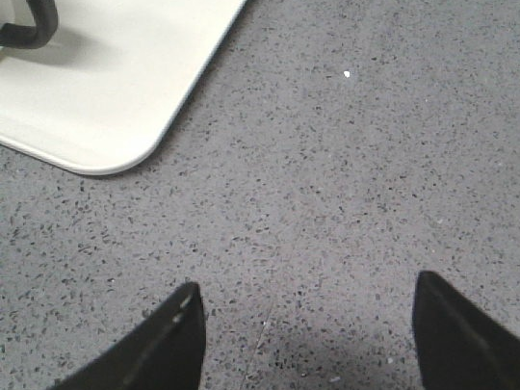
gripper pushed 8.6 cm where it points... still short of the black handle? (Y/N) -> Y
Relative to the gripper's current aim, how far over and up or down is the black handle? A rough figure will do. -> The move is 17 cm left and 5 cm up.
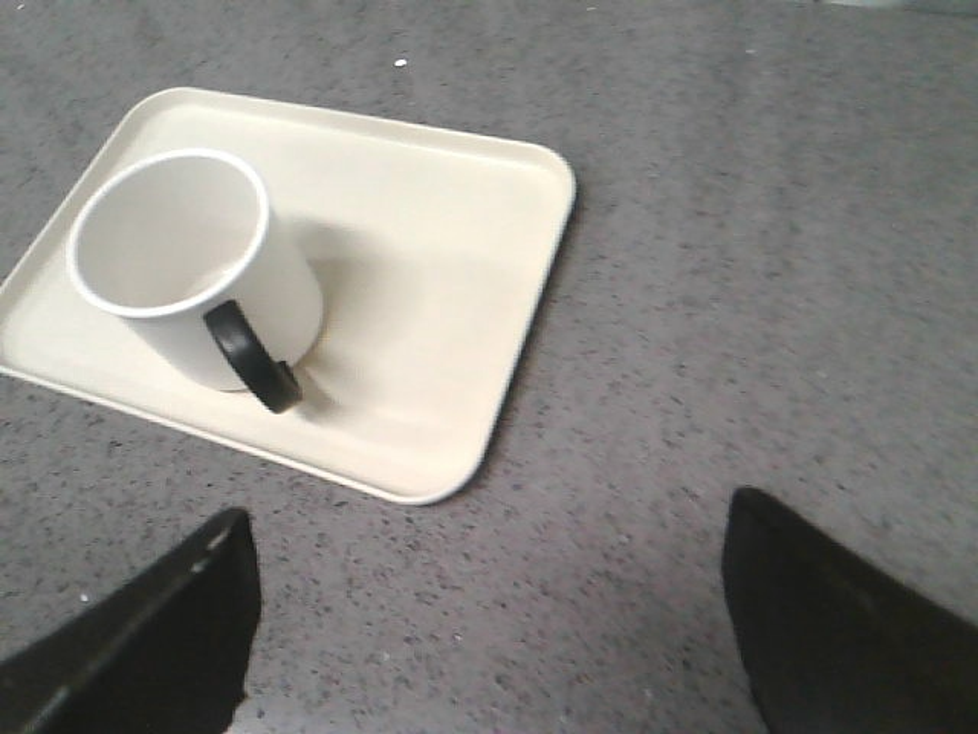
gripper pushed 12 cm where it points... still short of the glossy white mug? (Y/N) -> Y
